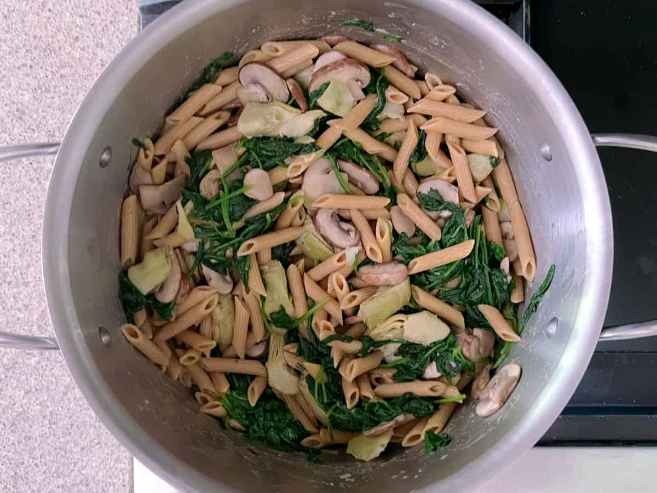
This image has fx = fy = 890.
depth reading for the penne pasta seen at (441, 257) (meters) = 0.56
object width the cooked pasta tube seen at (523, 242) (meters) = 0.01
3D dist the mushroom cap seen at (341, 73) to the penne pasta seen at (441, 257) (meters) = 0.13
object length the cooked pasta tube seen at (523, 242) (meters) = 0.05
